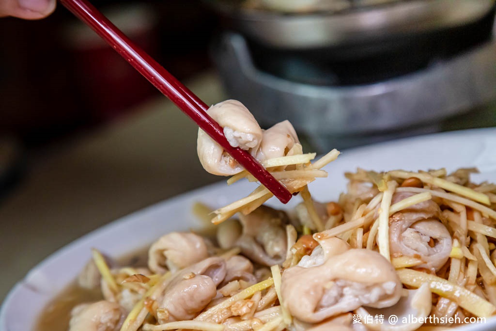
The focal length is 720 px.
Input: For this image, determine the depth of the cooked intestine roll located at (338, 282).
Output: ~24.2 centimetres
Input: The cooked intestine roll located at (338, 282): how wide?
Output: ~2.5 centimetres
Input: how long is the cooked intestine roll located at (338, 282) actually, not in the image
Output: ~3.9 centimetres
